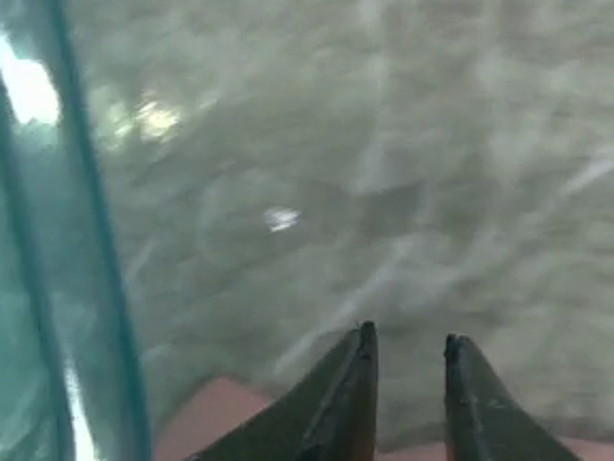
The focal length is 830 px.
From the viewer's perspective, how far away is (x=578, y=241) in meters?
0.242

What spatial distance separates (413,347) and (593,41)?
105 millimetres

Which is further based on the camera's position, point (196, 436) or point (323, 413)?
point (196, 436)

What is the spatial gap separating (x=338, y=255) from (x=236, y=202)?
3.1 cm

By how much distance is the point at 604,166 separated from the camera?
24.1 centimetres

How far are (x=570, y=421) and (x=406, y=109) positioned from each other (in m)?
0.107

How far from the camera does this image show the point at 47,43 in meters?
0.221

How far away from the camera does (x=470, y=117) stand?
235 millimetres

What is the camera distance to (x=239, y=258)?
230 mm

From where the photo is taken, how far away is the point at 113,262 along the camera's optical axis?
0.227 meters

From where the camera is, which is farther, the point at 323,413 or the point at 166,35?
the point at 166,35

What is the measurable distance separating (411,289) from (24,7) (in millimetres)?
123

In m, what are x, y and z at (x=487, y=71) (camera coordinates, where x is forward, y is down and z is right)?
(0.234, -0.046, 0.052)

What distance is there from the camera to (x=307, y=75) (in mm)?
229

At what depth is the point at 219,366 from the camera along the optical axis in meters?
0.232

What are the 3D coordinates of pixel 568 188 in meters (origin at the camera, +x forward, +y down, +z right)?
(0.240, -0.013, 0.078)

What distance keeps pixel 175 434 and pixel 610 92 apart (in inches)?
6.24

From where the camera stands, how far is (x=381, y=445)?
0.239 meters

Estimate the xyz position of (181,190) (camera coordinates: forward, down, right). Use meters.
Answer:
(0.227, -0.010, -0.032)
